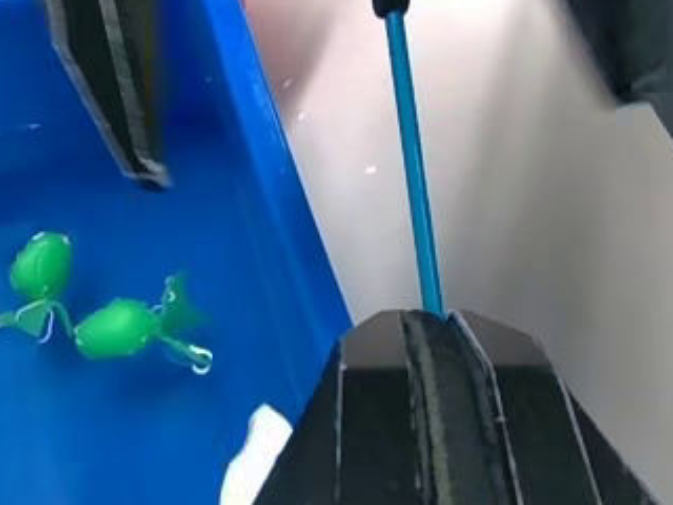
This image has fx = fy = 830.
Please estimate how far pixel column 449, row 466 lies from pixel column 631, row 169. (Unit: inches) Roughly is fine.
11 inches
Please estimate how far pixel column 472, row 175 lies from pixel column 484, row 453. (Unit: inches) Roughly is fine.
10 inches
Please estimate how far pixel column 318, row 72 lies from pixel column 102, row 49. (Unit: inches) Roughly is fine.
10 inches
